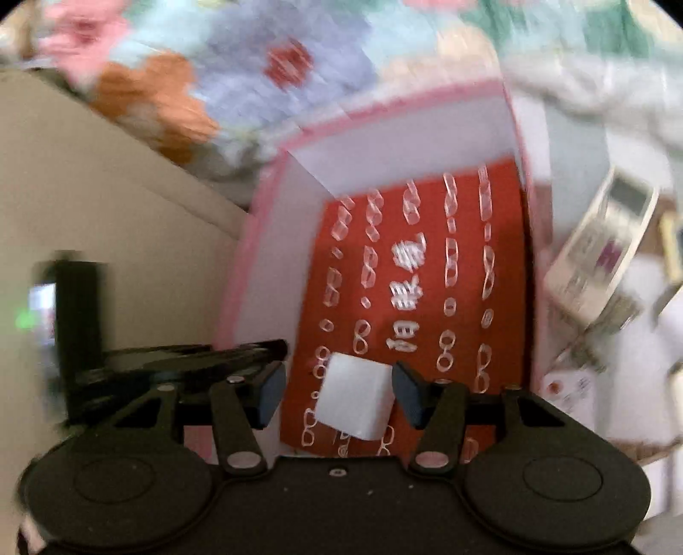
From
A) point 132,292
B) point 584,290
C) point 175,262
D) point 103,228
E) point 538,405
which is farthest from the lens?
point 175,262

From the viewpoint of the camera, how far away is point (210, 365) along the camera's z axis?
0.160 m

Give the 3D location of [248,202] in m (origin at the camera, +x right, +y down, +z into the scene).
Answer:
(-0.106, -0.114, 0.357)

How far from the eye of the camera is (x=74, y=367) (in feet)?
0.317

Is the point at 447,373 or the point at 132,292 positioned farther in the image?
the point at 132,292

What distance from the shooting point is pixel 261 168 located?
1.106 feet

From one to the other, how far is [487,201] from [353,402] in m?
0.180

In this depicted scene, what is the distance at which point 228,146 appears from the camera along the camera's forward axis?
0.288m

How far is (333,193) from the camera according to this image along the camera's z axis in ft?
1.037

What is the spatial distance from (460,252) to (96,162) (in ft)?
0.996

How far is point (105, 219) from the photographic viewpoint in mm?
206

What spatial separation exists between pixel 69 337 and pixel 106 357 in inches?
0.86

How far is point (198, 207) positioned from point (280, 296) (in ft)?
0.391

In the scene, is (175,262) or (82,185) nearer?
(82,185)

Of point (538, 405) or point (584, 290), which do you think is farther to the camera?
point (584, 290)

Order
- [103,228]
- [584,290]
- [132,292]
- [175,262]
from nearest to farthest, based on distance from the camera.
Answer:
1. [584,290]
2. [103,228]
3. [132,292]
4. [175,262]

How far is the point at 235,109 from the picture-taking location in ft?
0.825

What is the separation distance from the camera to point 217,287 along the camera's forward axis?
0.305 meters

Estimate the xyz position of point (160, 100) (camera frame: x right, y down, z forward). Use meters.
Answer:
(-0.172, -0.191, 0.230)

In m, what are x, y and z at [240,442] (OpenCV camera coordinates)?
(-0.022, 0.032, 0.063)

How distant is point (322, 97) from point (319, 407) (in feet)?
0.859

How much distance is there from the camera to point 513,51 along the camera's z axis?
16.0 centimetres
